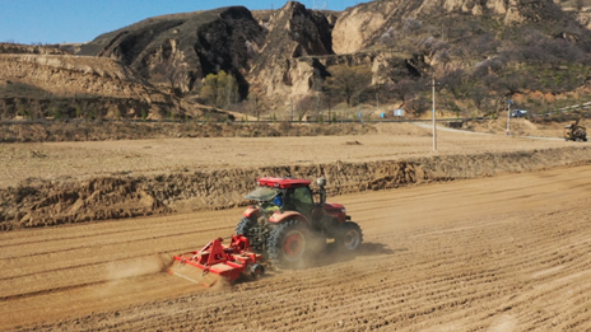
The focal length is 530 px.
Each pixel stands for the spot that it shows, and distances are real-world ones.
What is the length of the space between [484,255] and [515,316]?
3757 mm

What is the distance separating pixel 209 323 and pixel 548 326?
17.1ft

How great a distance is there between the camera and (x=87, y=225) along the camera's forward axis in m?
14.7

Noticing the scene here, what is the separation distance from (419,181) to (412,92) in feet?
178

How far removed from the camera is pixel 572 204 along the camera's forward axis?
1918 cm

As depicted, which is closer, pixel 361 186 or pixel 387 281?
pixel 387 281

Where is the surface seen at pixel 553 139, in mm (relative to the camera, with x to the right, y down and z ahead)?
(22998, -2357, 48892)

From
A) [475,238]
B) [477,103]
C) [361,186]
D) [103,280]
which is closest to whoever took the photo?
[103,280]

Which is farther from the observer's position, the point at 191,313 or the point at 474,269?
the point at 474,269

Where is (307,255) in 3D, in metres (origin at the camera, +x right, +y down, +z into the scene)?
(0.25, 1.85, 10.94)

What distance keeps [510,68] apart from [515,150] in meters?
49.5

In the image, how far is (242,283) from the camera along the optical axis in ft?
32.4

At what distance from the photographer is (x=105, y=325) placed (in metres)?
7.82

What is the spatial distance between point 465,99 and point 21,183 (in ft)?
218

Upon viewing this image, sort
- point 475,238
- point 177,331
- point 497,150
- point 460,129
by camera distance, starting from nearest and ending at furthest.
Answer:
point 177,331, point 475,238, point 497,150, point 460,129

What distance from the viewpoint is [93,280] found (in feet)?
32.6

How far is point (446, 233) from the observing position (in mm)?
14630

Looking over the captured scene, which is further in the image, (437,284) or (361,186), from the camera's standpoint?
(361,186)

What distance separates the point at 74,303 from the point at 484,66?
262 feet

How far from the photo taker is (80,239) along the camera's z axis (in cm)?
1306

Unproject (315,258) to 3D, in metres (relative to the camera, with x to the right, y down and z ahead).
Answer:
(0.42, 2.00, 11.34)

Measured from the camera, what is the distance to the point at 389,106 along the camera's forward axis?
76.5 m

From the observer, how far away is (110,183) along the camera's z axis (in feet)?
55.7
